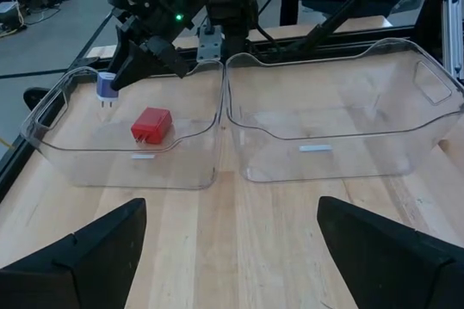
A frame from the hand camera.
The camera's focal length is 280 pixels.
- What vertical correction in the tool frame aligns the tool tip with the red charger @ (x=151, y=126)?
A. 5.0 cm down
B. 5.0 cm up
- A. 5.0 cm down
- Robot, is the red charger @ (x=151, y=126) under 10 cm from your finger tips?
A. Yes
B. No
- B. No
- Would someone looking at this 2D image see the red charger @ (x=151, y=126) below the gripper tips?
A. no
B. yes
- A. no
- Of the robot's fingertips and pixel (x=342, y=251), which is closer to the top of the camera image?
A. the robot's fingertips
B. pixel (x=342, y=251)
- A. the robot's fingertips
